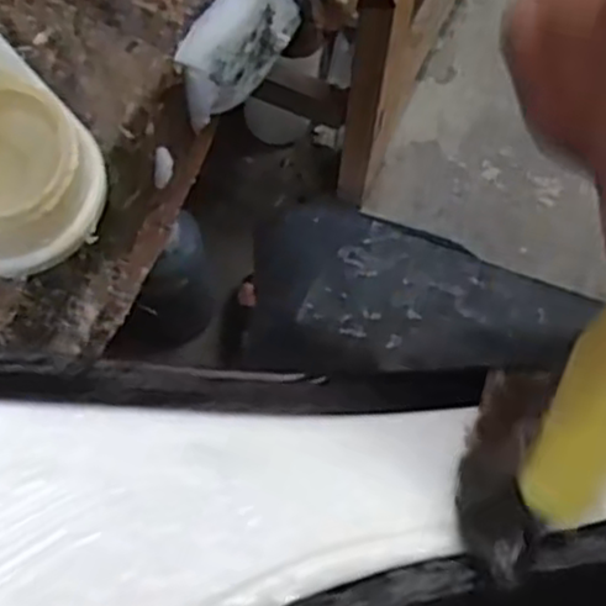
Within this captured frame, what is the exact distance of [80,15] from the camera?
0.428 m

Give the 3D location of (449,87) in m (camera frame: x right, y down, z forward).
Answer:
(0.207, -0.304, 1.219)

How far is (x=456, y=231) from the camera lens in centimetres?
114.1

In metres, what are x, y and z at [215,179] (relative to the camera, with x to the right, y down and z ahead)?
(-0.118, -0.166, 1.173)

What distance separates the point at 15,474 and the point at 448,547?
5.4 centimetres

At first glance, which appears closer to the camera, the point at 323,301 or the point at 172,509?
the point at 172,509

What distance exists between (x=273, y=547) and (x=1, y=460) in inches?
1.29

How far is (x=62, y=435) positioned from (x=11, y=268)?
28.6 centimetres

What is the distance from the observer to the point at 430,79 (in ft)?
4.008

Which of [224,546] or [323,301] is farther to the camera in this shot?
[323,301]

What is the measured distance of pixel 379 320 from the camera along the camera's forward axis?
0.559 m

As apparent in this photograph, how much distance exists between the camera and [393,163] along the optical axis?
3.891 feet

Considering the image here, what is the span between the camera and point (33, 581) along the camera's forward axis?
9.2 centimetres

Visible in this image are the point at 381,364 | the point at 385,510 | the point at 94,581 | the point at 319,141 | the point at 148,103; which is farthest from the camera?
the point at 319,141

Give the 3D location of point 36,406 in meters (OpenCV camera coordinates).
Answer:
(-0.032, 0.012, 0.106)

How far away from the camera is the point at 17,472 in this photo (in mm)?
100

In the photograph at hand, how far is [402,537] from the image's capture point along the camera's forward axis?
0.113 metres

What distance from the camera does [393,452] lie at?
0.124 metres

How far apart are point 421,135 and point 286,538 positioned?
44.52 inches

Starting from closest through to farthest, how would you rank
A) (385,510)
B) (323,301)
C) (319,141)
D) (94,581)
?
1. (94,581)
2. (385,510)
3. (323,301)
4. (319,141)

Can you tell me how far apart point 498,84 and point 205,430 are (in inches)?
46.74

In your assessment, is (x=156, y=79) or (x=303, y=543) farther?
(x=156, y=79)
